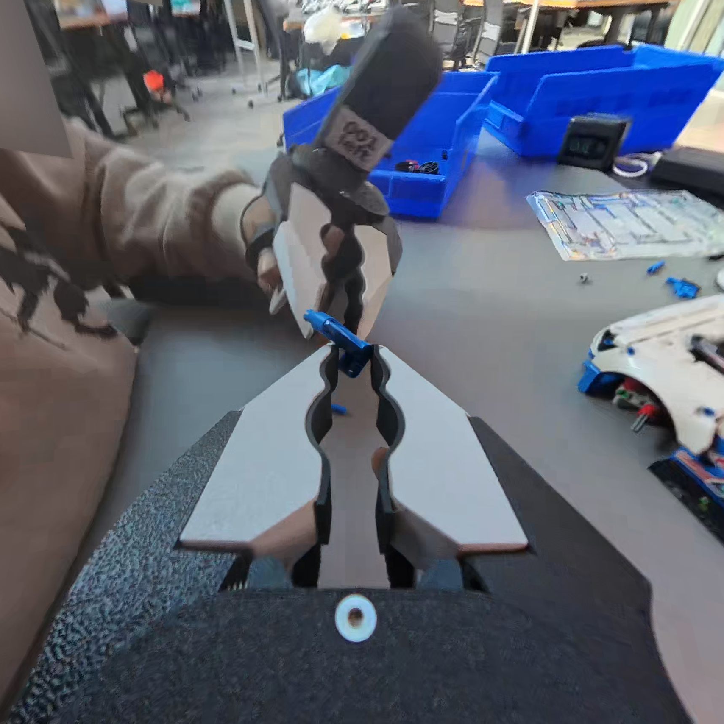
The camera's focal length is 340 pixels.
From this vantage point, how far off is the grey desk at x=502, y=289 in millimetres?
331

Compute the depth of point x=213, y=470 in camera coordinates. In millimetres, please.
76

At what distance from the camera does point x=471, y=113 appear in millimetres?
416

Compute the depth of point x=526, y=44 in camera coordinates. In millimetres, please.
2367

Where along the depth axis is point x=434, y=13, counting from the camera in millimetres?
3801

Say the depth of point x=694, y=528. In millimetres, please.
174

